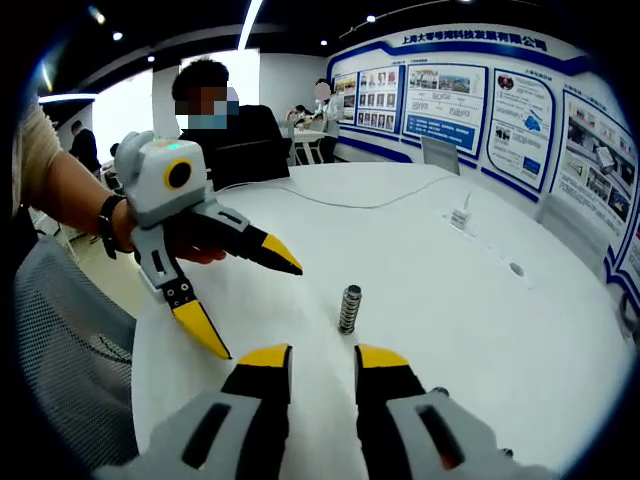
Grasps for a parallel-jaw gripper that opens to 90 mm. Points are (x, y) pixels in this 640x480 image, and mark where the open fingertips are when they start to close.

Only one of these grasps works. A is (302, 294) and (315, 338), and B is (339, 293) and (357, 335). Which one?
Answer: B

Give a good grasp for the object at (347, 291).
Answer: [[334, 312], [363, 313]]

